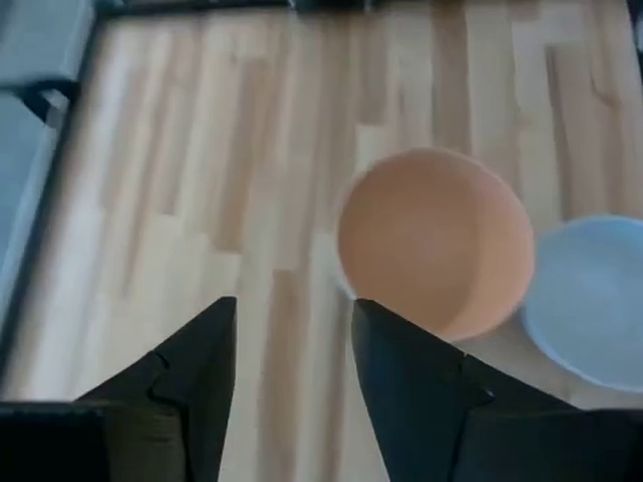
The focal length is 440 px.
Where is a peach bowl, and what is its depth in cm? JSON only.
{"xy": [437, 261], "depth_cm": 35.2}
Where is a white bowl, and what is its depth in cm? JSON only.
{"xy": [616, 301], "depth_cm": 40.9}
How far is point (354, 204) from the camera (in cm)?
35.3
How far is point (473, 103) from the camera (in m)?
0.530
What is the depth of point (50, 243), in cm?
58.4
